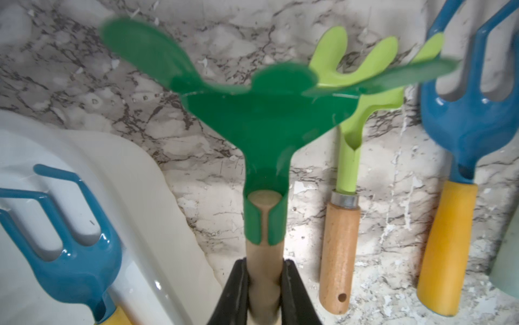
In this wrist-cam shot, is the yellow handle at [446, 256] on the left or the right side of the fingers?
Right.
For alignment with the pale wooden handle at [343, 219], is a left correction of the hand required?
Nope.
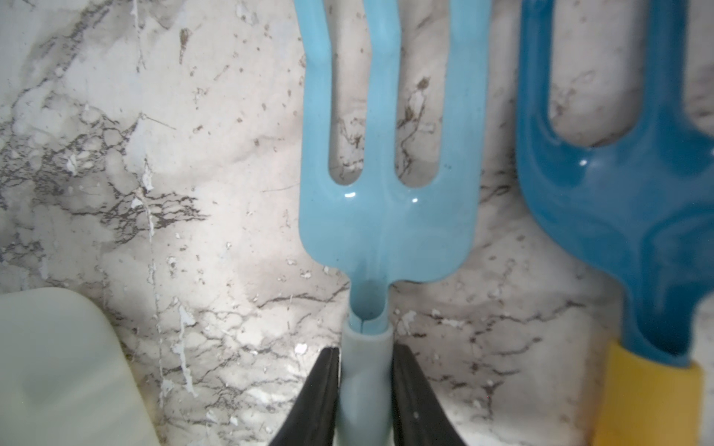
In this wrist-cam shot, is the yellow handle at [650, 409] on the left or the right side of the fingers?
Right.
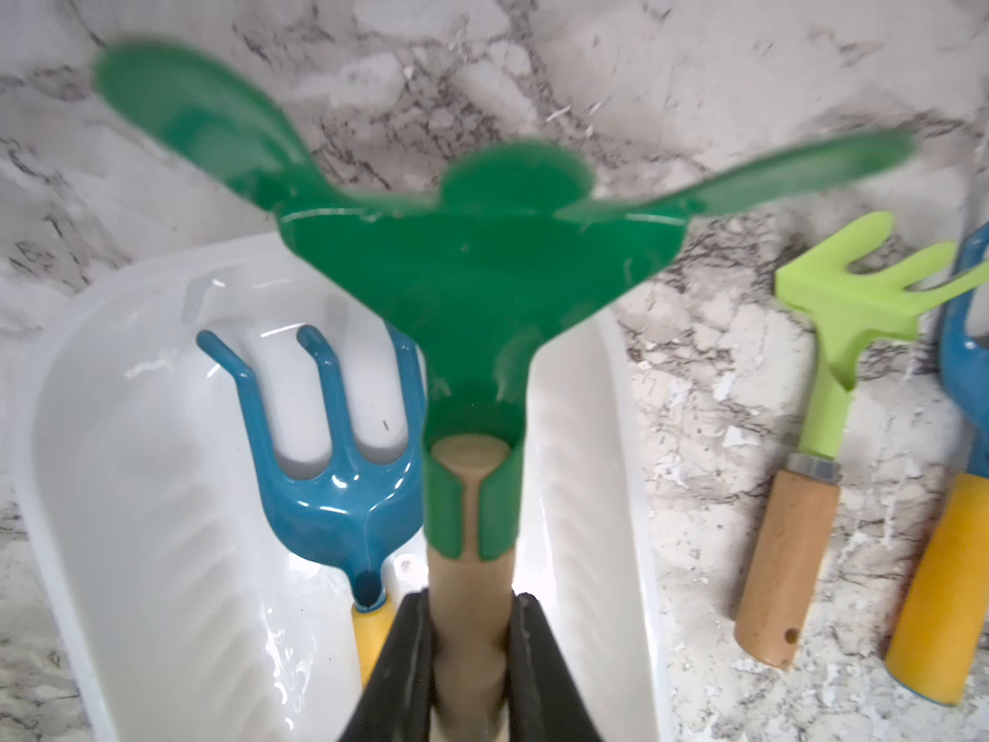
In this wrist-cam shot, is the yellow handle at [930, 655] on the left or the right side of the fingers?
Right.
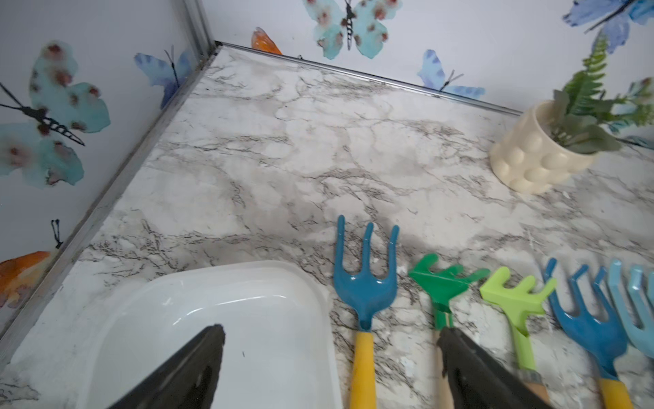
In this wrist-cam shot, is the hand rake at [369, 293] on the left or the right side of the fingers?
Right.
